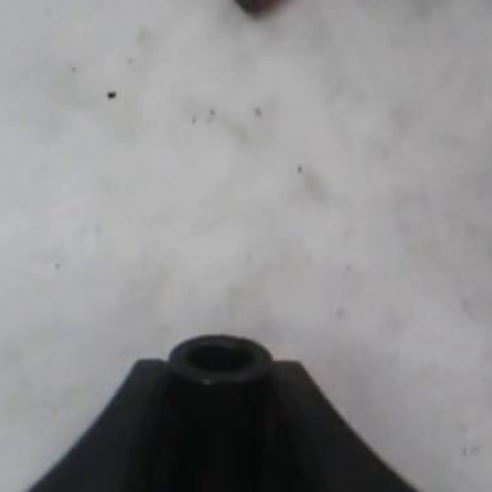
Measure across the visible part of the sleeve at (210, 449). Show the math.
Physical span ≈ 1.6 cm
Opposite edges: (172, 449), (269, 449)
Span in pixels = 269 - 172 = 97 px
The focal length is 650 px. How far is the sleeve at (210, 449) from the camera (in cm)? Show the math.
Depth = focal length * physical span / span in pixels = 650 * 1.6 / 97 = 10.7 cm
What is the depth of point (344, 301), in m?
0.141
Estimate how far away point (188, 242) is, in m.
0.138
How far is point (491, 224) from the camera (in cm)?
14.7
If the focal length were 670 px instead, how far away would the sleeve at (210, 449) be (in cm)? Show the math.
Depth = focal length * physical span / span in pixels = 670 * 1.6 / 97 = 11.1 cm
